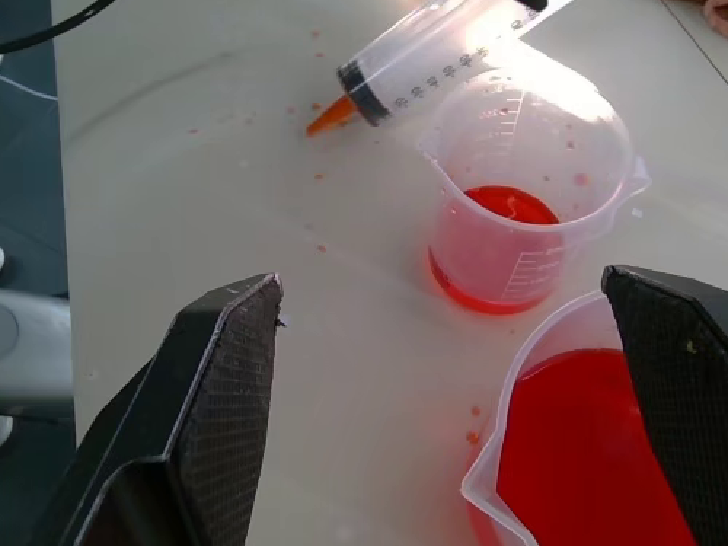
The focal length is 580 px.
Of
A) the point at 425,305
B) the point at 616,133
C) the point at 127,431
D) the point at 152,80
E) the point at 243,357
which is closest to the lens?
the point at 127,431

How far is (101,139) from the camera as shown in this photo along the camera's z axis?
0.321 m

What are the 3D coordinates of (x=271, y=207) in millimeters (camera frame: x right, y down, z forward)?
(-47, -34, 296)

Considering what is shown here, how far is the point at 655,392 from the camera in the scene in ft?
0.273

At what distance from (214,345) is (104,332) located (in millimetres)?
221

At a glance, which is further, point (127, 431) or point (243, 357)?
point (243, 357)

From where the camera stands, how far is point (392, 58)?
27.9 centimetres

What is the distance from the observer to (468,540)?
0.224 meters

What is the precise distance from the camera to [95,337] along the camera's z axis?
266 millimetres

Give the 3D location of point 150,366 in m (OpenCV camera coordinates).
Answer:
(-0.025, 0.011, 0.068)

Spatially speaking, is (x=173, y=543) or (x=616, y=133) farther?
(x=616, y=133)

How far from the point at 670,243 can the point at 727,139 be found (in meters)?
0.087

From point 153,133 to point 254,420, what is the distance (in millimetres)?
275

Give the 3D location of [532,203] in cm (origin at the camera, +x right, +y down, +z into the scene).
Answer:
(7.9, -3.3, 26.7)

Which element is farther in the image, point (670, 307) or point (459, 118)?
point (459, 118)

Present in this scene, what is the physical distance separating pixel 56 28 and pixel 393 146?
0.226 m

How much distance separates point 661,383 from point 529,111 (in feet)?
0.579

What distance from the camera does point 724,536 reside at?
6.7cm

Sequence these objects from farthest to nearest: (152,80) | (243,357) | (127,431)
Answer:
(152,80) → (243,357) → (127,431)

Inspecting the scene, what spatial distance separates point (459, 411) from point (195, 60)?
10.00 inches

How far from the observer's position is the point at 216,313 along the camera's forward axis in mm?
74

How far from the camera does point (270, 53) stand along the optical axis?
34.7 centimetres

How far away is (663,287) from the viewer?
0.082 metres
